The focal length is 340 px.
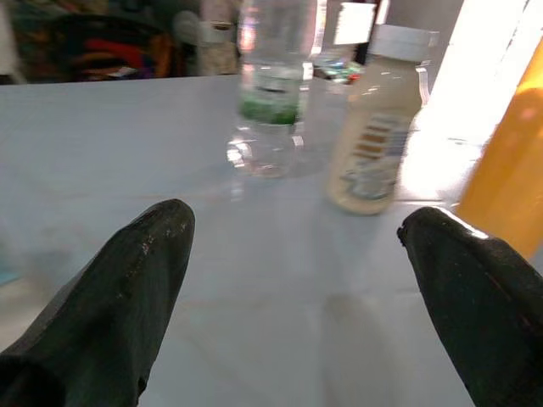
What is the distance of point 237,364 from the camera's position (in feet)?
0.500

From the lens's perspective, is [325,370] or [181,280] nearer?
[181,280]

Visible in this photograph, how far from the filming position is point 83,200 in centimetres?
25.2

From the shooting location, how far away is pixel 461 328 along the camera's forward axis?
7.5cm

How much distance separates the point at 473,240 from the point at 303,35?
0.234m

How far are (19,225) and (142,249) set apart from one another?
0.203m

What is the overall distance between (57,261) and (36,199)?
3.05 inches

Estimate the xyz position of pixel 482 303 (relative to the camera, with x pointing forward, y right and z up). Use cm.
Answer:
(6.8, 4.2, -2.1)

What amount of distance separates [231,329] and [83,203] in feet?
0.507

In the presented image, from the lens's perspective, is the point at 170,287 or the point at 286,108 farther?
the point at 286,108

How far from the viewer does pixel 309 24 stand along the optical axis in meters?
0.261

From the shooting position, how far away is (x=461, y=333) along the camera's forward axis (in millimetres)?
75

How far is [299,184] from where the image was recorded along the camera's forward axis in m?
0.320

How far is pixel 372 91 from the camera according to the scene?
243mm

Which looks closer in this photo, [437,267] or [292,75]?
[437,267]

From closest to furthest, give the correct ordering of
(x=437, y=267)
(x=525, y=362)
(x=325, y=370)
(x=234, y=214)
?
(x=525, y=362) → (x=437, y=267) → (x=325, y=370) → (x=234, y=214)

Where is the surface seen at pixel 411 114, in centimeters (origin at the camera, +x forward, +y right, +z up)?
(23.1, 9.3, 5.6)

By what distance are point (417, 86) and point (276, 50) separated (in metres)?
0.113

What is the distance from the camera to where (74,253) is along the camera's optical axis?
0.666 feet

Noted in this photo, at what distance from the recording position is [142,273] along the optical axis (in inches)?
2.61

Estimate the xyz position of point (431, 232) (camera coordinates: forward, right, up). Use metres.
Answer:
(0.086, 0.040, -0.009)

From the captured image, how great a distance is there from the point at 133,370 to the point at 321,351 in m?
0.118

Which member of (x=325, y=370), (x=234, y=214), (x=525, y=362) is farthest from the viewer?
(x=234, y=214)
